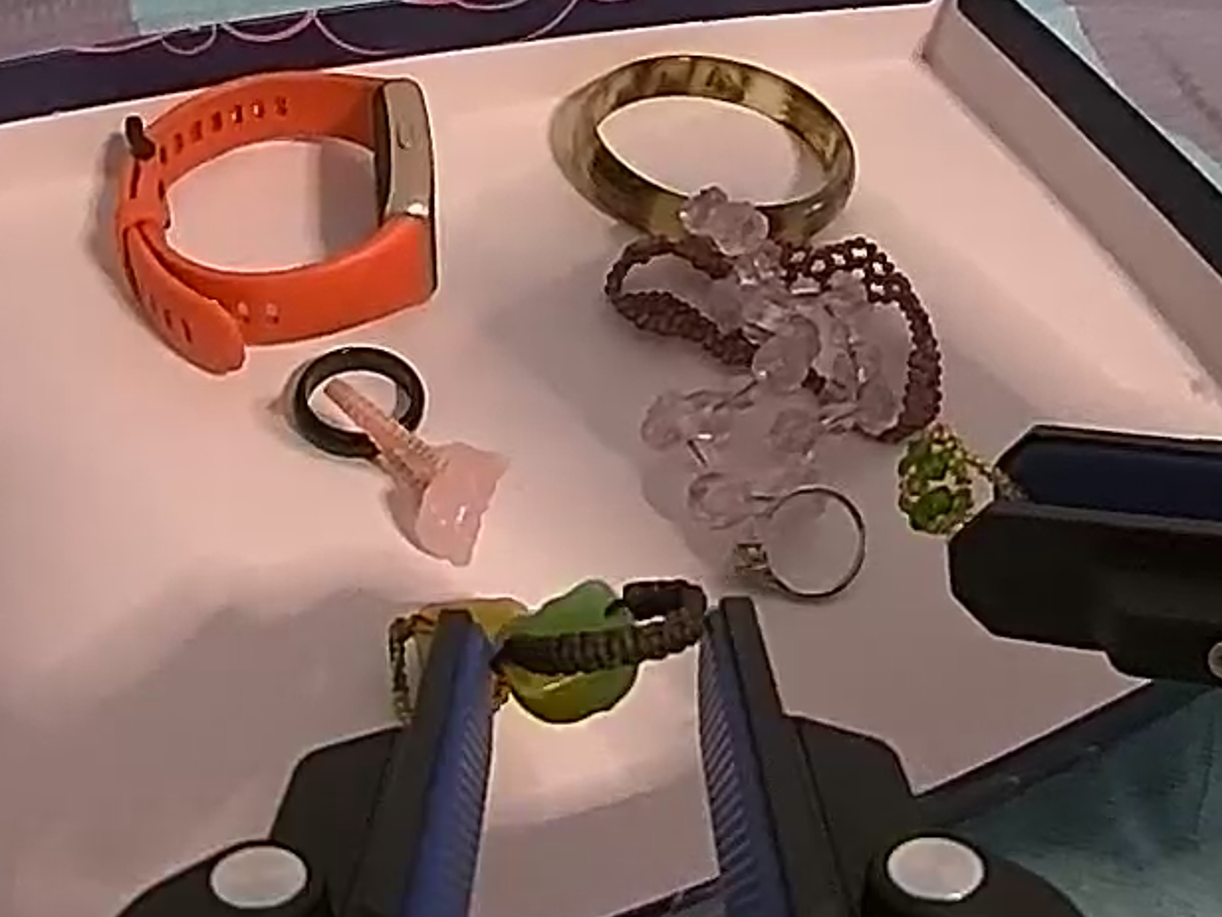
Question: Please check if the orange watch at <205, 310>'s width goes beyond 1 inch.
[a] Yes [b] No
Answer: a

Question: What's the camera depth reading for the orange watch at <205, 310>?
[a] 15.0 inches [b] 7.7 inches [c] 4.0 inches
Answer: b

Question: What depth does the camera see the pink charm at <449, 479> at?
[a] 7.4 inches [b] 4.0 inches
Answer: a

